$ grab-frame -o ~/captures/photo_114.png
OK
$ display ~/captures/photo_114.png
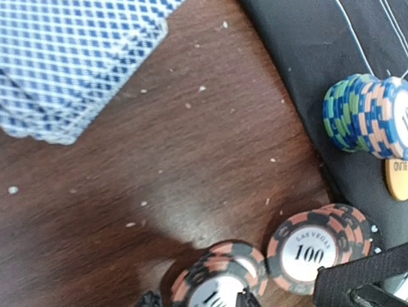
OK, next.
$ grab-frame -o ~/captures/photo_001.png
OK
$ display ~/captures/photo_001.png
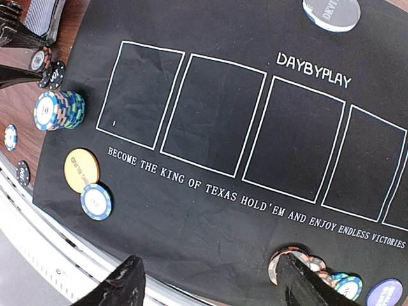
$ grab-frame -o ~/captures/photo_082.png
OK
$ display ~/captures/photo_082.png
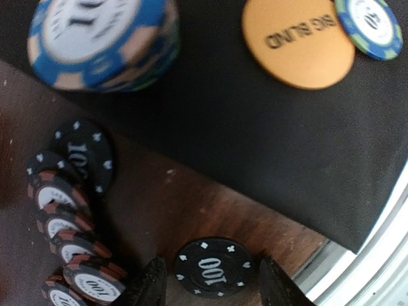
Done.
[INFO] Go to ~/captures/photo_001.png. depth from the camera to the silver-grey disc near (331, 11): 157 mm
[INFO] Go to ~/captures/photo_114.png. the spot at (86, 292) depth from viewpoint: 95 mm
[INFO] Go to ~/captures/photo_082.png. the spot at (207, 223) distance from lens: 89 mm
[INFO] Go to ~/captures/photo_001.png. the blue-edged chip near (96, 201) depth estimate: 202 mm
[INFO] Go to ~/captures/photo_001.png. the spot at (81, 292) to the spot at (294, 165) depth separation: 45 mm
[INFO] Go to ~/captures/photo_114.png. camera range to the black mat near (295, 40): 126 mm
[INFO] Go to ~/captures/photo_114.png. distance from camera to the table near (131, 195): 103 mm
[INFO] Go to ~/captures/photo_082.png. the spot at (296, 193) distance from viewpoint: 76 mm
